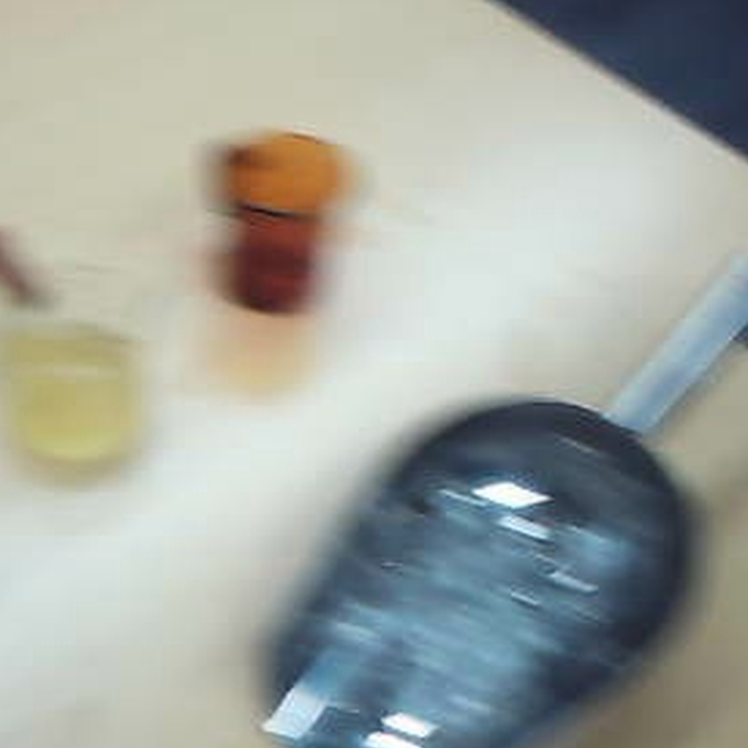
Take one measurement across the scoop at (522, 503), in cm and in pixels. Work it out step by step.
Actual size ≈ 11.4 cm
Opposite edges: (456, 417), (644, 663)
Apparent size = √((644 - 456)² + (663 - 417)²) = 310 px
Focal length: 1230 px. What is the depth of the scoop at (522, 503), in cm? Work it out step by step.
Depth = focal length · actual size / apparent size = 1230 · 11.4 / 310 = 45.2 cm
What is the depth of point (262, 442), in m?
0.520
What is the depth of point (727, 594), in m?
0.492
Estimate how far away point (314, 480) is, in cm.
51.0
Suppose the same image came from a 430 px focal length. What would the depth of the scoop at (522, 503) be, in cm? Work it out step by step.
Depth = focal length · actual size / apparent size = 430 · 11.4 / 310 = 15.8 cm
